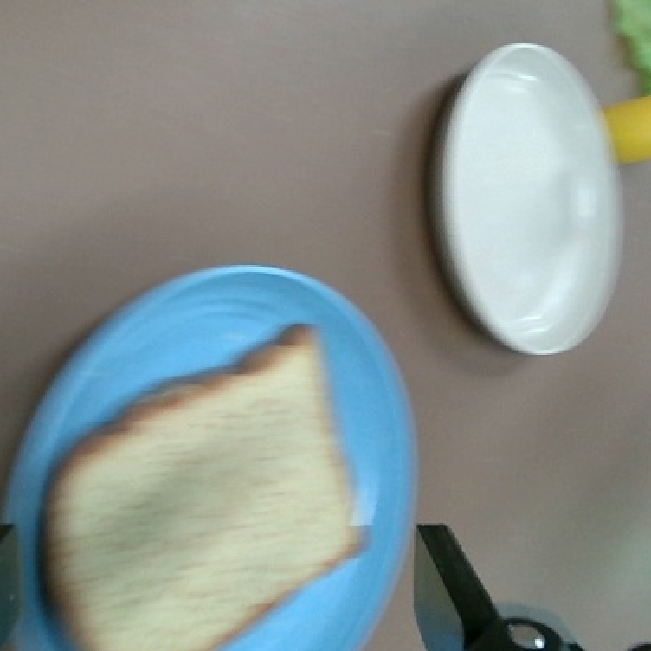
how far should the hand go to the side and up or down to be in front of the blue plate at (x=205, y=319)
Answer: 1.5cm left and 3.5cm up, roughly.
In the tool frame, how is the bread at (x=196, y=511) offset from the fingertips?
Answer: Move 1.6cm left, 3.8cm down and 10.2cm forward.
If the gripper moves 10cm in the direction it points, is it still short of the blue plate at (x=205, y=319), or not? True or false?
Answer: True
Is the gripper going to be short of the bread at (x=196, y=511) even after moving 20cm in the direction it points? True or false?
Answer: False
